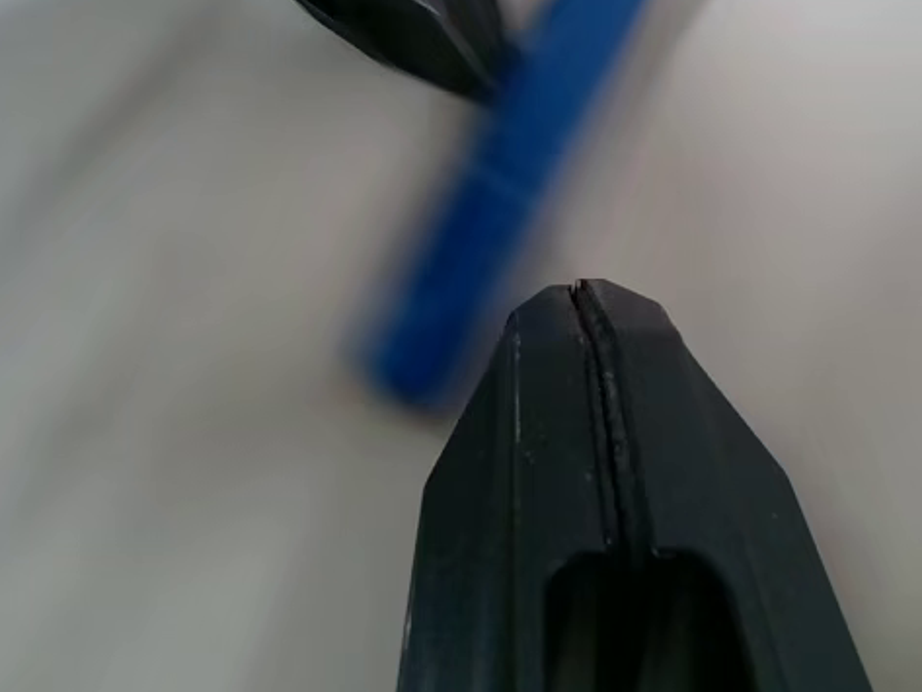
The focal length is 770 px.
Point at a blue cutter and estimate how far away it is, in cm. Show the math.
Position in the image: (572, 32)
Opposite edges: (497, 99), (572, 136)
Apparent size = √((572 - 497)² + (136 - 99)²) = 84 px
Actual size ≈ 1.4 cm
Depth = focal length · actual size / apparent size = 770 · 1.4 / 84 = 12.8 cm
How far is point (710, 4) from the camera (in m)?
0.153
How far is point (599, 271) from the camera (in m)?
0.118
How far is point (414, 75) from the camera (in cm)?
12.5
